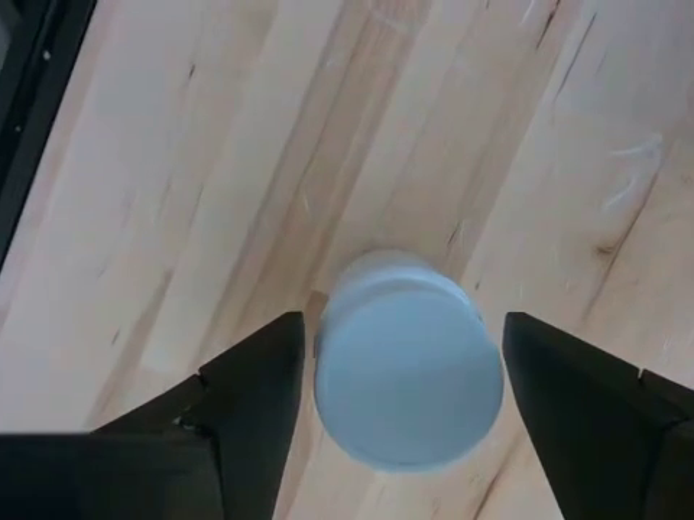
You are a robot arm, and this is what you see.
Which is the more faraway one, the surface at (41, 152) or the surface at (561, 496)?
The surface at (41, 152).

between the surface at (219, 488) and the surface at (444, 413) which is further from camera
The surface at (444, 413).

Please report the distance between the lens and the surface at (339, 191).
15.1 centimetres.

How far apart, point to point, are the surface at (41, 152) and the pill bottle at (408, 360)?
13.8 centimetres.

